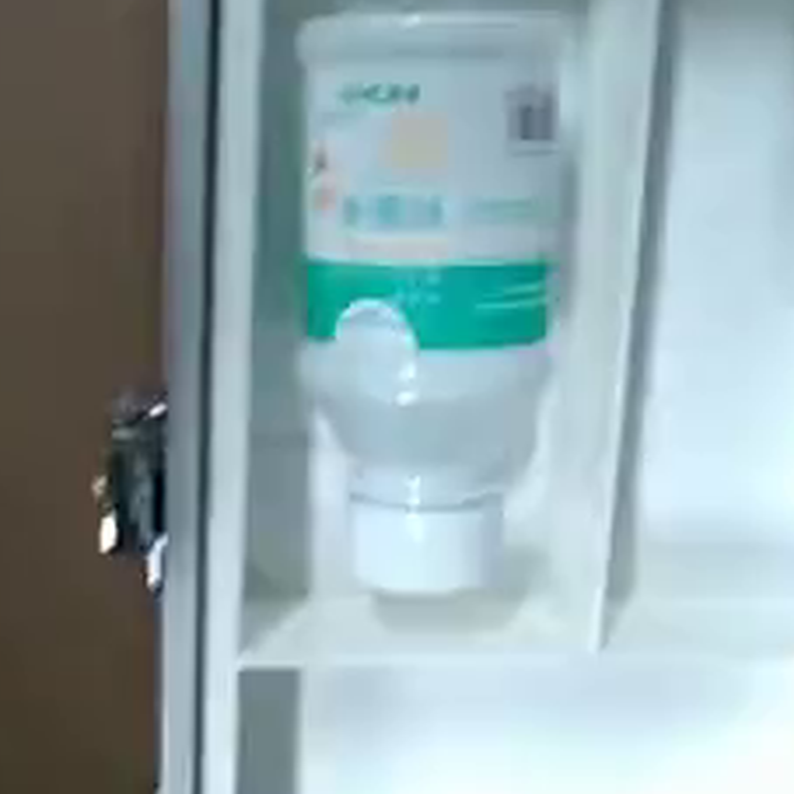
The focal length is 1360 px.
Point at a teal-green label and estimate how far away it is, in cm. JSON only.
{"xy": [463, 306], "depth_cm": 22.0}
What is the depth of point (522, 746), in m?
0.28
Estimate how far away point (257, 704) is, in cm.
27.0
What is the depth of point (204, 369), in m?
0.22
